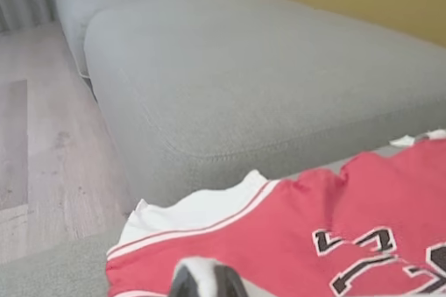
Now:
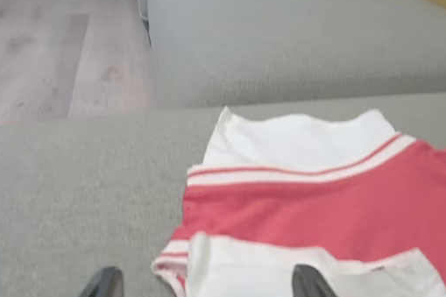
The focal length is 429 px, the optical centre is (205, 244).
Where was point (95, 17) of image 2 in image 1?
[34, 81]
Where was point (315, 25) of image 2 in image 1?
[275, 78]
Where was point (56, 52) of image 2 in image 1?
[1, 126]
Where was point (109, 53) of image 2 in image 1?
[55, 117]
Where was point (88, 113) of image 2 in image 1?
[48, 188]
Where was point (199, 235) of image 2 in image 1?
moved
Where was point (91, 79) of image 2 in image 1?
[44, 149]
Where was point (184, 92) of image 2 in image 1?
[157, 173]
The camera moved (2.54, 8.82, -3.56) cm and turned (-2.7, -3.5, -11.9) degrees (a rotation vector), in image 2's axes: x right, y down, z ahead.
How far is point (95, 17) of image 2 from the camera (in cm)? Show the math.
In image 1: (34, 81)
Lens distortion: small
Without the rotation = (34, 81) rotated by (2.7, 3.5, 11.9) degrees = (99, 32)
Parallax in y = 32 - 17 = 15 px
Pixels from centre = 32 - 244 = -212 px
Depth = (focal length × move down - pixels from centre × move ahead) / parallax = (429 × 8.82 - (-212) × (-3.56)) / 15 = (3783.78 - 754.72) / 15 = 3029.06 / 15 = 201.9 cm
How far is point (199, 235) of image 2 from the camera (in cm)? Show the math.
In image 1: it moved, so can't triangulate
Estimated depth ≈ 22.1 cm
